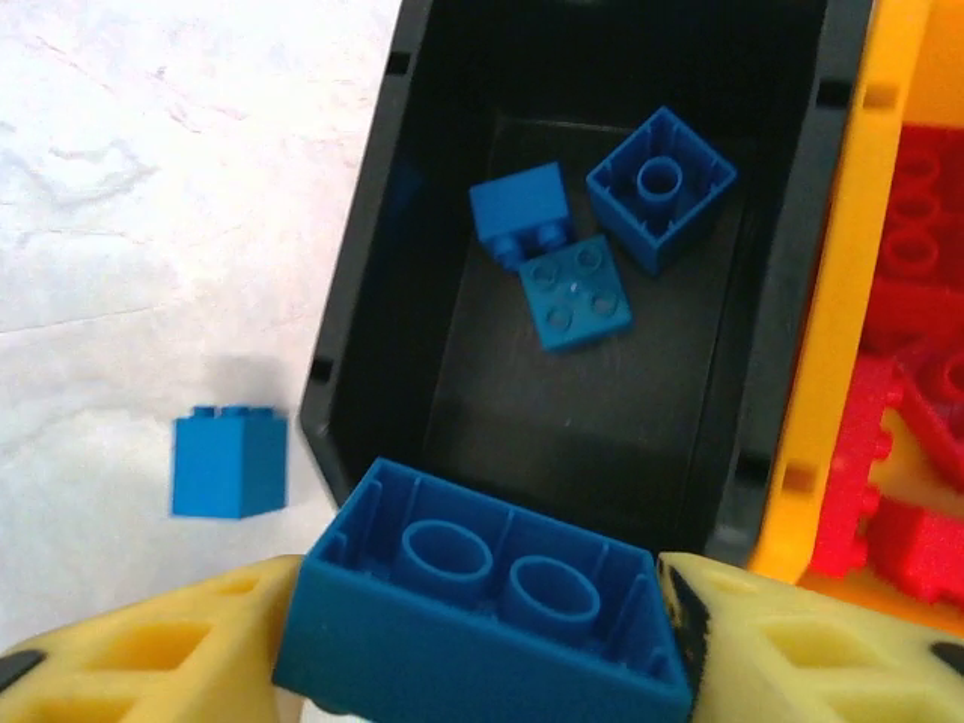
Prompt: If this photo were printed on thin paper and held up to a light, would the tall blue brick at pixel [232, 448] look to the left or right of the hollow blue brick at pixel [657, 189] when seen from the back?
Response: right

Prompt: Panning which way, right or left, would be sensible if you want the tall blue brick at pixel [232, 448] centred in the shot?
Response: left

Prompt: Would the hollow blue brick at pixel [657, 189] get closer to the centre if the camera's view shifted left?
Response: no

